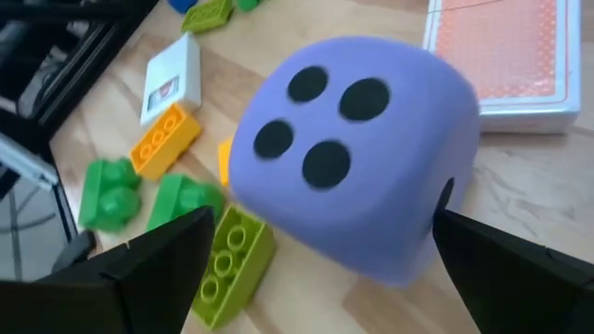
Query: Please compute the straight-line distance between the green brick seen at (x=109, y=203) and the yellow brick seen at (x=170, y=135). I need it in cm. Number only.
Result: 7.7
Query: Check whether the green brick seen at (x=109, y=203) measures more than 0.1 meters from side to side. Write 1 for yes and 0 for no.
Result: 0
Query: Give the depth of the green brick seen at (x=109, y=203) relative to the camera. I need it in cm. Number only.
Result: 25.2
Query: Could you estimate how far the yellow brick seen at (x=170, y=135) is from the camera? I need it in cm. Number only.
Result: 25.1
